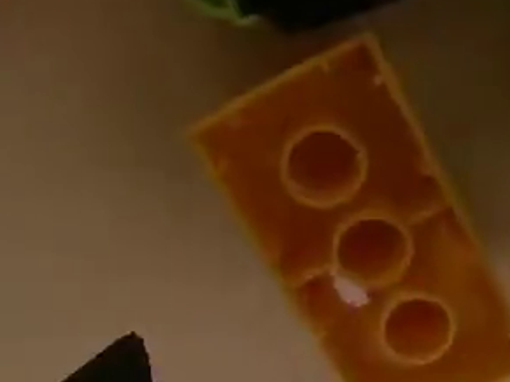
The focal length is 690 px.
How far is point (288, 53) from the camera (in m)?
0.123
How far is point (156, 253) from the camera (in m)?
0.130
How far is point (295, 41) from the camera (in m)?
0.123
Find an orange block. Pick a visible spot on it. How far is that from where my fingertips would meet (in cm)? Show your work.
Where the fingertips would meet: at (351, 368), depth ≈ 9.5 cm
Orange block: at (374, 298), depth ≈ 11.5 cm
Ahead = object depth - fingertip depth = 11.5 - 9.5 = 2.0 cm
Right of the fingertips ≈ 0.4 cm
Down from the fingertips ≈ -0.5 cm
Distance = √(ahead² + right² + down²) = √(2.0² + 0.4² + (-0.5)²) = 2.1 cm
